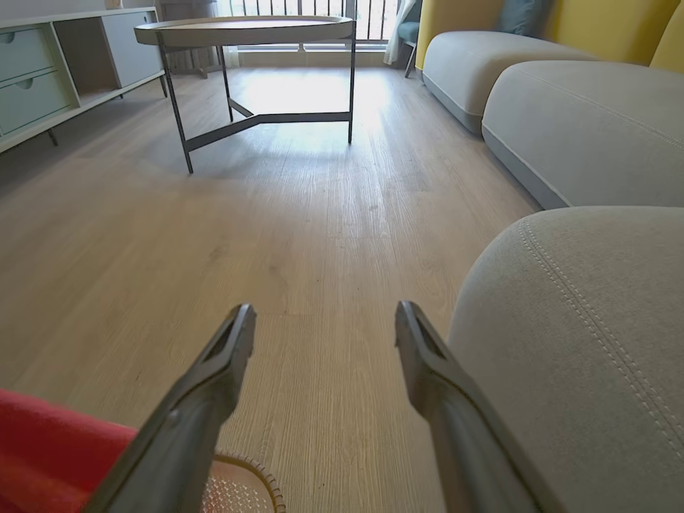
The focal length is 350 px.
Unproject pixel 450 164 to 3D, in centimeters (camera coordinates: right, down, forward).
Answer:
(41.3, -34.9, 136.7)

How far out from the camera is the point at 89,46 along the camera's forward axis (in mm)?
1568

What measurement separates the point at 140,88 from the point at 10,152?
1.220 m

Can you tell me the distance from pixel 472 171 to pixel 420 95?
1.173 meters

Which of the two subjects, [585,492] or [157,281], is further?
[157,281]

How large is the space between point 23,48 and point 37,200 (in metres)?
0.559

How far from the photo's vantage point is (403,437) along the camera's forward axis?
538 mm

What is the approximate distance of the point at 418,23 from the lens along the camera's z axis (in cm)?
279.6

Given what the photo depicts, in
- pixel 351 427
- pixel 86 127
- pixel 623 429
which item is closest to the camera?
pixel 623 429

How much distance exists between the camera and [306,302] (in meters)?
0.770

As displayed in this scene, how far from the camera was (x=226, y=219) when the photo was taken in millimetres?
1045

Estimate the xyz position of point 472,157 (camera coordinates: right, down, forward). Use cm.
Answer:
(51.9, -39.7, 143.7)

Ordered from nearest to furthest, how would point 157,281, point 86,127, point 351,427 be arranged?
point 351,427 → point 157,281 → point 86,127

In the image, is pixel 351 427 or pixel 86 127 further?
pixel 86 127

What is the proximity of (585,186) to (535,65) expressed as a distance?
23.23 inches

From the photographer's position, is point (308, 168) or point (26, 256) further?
point (308, 168)

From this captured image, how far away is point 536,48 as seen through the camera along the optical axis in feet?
4.820

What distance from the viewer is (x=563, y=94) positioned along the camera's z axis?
3.137ft

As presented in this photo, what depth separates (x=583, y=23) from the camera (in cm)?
163.4

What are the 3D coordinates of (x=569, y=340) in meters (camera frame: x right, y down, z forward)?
(0.174, 0.064, 0.277)

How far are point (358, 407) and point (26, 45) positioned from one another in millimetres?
1644

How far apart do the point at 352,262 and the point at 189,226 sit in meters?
0.498

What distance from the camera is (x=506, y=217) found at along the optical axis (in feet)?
3.463
